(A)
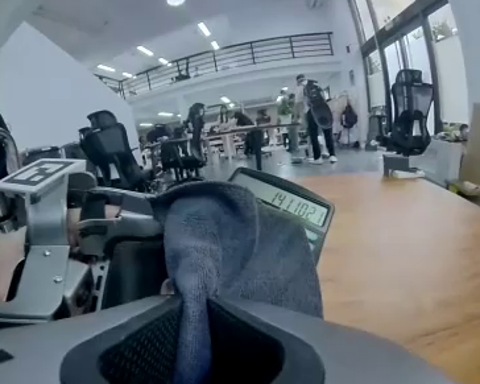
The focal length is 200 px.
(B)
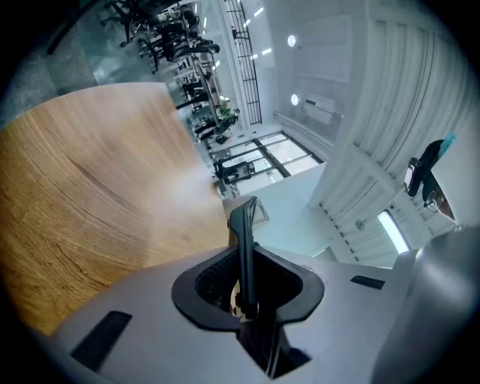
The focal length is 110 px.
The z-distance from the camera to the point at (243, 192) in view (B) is 12.9 feet.
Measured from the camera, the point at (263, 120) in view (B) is 20.2 feet away.
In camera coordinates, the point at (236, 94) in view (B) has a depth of 15.0 feet.
